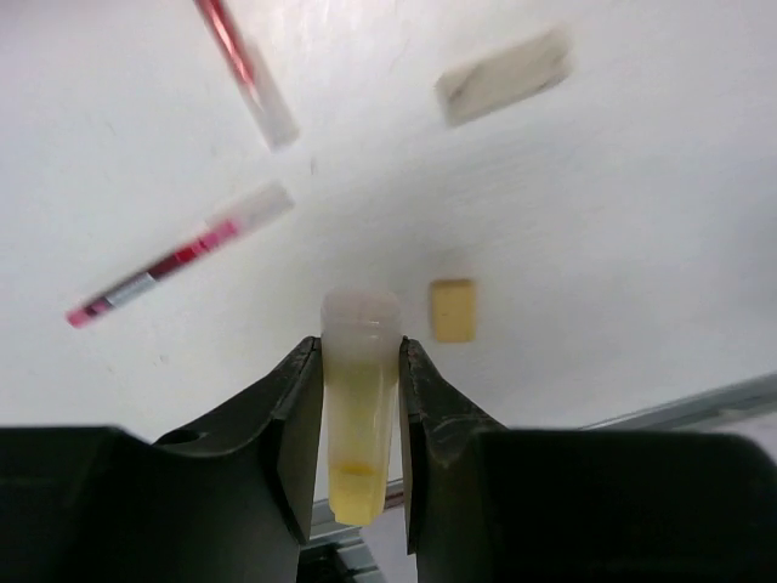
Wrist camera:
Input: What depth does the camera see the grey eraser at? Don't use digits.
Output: two hundred nine millimetres
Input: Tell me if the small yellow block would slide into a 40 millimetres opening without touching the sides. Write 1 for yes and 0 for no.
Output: 1
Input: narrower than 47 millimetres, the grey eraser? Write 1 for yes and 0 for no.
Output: 1
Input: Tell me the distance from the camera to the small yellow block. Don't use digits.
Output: two hundred fifty-three millimetres
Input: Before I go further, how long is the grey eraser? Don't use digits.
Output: sixty-one millimetres
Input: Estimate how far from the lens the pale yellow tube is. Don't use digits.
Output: one hundred fifty-five millimetres
